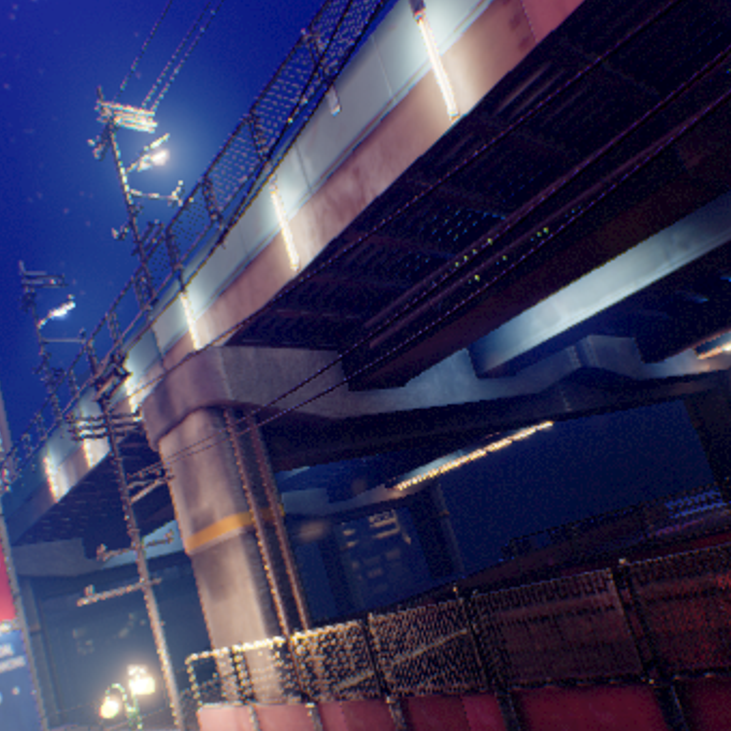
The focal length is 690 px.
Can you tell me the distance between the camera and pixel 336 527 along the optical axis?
66.9m

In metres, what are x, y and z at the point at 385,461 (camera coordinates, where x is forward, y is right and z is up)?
(44.04, 1.46, -6.31)

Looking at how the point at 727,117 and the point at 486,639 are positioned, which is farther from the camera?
the point at 727,117

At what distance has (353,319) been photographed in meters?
18.2

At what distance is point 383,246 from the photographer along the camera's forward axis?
1487cm

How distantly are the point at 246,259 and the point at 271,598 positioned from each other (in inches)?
320

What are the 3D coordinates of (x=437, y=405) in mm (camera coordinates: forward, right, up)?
(21410, 2324, -1314)

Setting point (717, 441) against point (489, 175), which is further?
point (717, 441)

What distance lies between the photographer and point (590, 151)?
13.4 meters

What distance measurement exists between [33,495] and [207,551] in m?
18.7

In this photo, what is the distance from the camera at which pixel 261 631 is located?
16.1m

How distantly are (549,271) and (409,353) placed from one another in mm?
4471

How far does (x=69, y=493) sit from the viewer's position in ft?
95.1

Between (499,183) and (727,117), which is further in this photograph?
(499,183)

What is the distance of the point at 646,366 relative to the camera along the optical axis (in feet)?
98.9

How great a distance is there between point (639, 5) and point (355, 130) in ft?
17.2

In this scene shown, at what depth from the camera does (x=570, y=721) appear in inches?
296

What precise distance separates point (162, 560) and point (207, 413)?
92.8 feet

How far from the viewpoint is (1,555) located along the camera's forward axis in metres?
25.7

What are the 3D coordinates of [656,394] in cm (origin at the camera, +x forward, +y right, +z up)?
(3269, 1434, -149)

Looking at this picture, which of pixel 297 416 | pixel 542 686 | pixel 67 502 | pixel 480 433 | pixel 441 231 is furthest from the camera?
pixel 67 502

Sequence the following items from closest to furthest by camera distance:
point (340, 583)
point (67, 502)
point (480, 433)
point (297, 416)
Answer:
1. point (297, 416)
2. point (480, 433)
3. point (67, 502)
4. point (340, 583)

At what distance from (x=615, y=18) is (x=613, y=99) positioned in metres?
1.81
